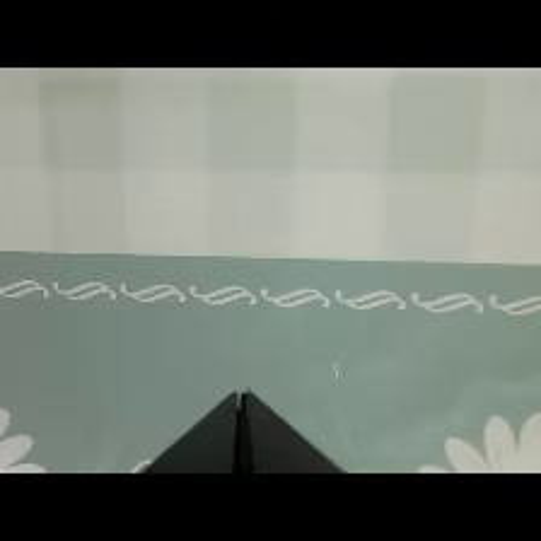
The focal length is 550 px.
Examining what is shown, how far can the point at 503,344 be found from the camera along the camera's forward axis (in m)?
0.275

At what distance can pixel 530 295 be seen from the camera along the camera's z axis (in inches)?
10.58

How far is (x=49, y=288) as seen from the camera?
0.295 metres

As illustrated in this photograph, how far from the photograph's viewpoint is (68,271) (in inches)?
11.46

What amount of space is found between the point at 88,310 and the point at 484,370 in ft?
0.678

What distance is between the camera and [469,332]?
27.6 centimetres

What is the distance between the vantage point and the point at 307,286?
27.9 centimetres

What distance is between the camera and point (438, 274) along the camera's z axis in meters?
0.271

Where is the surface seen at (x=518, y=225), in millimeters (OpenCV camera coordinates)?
(133, -35, 261)

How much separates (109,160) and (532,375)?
23.5 cm

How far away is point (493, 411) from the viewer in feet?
0.929

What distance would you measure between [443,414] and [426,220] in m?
0.101

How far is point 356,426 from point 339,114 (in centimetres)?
15.8

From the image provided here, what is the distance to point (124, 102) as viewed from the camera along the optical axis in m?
0.265

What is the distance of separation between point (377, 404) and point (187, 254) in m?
0.126

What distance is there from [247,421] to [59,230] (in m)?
0.167

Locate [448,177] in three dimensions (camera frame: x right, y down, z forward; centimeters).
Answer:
(9.9, -5.7, 25.8)

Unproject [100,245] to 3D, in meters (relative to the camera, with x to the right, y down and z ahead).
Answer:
(-0.069, -0.029, 0.285)
